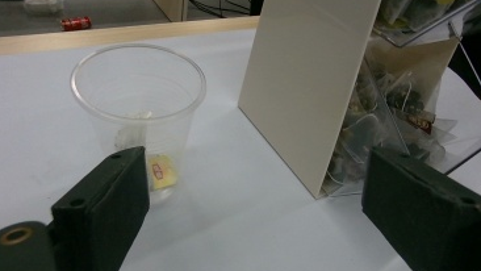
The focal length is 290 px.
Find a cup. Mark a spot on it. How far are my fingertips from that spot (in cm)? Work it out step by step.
Where the fingertips would meet: pixel (258, 159), depth: about 11.4 cm
Cup: pixel (138, 83), depth: about 18.7 cm
Forward = object depth - fingertip depth = 18.7 - 11.4 = 7.3 cm
Right of the fingertips: about -7.2 cm
Down from the fingertips: about -4.5 cm
Distance = sqrt(forward^2 + right^2 + down^2) = sqrt(7.3^2 + (-7.2)^2 + (-4.5)^2) = 11.2 cm
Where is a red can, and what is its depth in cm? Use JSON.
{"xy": [72, 24], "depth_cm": 146.5}
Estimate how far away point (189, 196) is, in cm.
21.9
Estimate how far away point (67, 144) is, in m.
0.230
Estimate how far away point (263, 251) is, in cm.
20.1
